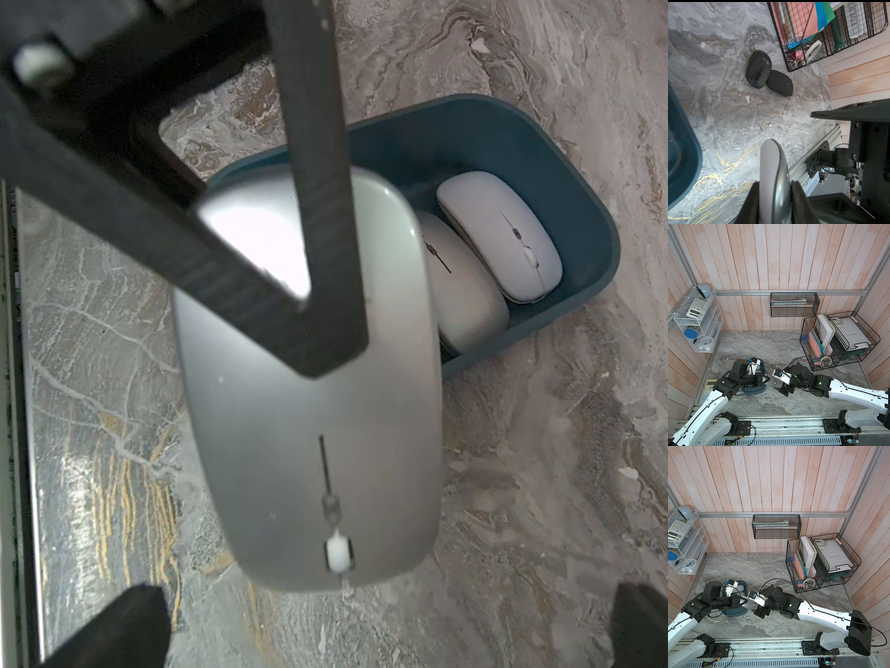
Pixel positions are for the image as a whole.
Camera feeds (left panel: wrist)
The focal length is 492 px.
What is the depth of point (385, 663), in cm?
24.9
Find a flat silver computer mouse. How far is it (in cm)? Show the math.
Position in the image: (312, 391)
Edges: (187, 401), (440, 367)
Apparent size = √((440 - 187)² + (401 - 367)²) = 255 px
Physical size ≈ 5.5 cm
Distance from the camera = focal length · physical size / apparent size = 492 · 5.5 / 255 = 10.6 cm
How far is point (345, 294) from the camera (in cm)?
9.3
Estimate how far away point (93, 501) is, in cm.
26.1
